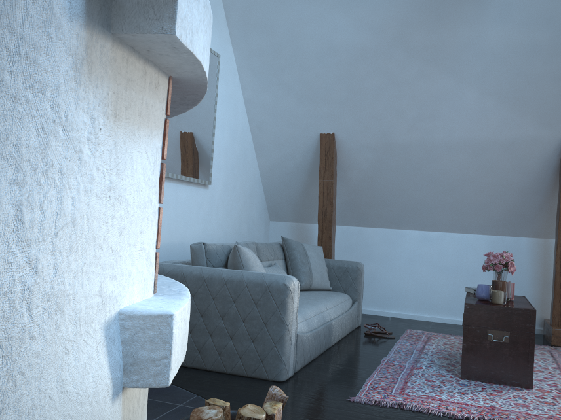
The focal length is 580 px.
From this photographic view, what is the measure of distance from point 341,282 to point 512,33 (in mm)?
2606

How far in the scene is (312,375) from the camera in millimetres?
3593

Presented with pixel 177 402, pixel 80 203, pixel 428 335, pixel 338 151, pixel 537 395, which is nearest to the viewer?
pixel 80 203

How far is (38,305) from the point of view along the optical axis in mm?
1212

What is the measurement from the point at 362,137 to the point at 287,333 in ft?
9.40

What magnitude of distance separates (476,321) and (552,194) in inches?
94.0

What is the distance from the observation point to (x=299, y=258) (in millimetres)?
5210

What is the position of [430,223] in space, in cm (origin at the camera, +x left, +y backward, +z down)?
(-159, -618, 14)

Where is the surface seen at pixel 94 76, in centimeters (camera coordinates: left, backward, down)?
(46, -141, -33)

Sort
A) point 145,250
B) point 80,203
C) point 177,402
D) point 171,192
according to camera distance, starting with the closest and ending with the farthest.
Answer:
point 80,203 < point 145,250 < point 177,402 < point 171,192

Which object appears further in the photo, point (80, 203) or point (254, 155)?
point (254, 155)

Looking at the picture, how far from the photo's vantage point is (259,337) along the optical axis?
3409mm

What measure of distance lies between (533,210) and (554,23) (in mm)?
1880

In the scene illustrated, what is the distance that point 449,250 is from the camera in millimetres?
6174

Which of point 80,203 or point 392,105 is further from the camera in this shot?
point 392,105

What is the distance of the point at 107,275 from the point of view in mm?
1506

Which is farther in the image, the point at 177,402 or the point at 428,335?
the point at 428,335

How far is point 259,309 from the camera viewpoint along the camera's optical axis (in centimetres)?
342

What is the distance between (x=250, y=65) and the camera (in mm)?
5613

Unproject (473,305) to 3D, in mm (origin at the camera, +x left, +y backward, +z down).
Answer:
(-1239, -3770, 616)

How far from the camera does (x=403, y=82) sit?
5.28m

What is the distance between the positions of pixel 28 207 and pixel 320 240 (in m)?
4.89

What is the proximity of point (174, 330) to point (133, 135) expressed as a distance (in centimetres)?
55
